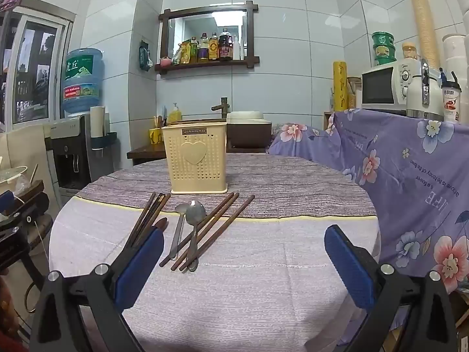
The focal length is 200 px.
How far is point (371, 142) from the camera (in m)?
0.77
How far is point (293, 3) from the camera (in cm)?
115.1
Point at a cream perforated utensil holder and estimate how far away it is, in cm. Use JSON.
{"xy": [195, 147], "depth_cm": 41.7}
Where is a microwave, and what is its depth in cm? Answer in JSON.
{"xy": [384, 84], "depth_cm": 74.8}
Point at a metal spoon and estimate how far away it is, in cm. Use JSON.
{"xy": [195, 214], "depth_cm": 32.7}
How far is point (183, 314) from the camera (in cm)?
15.0
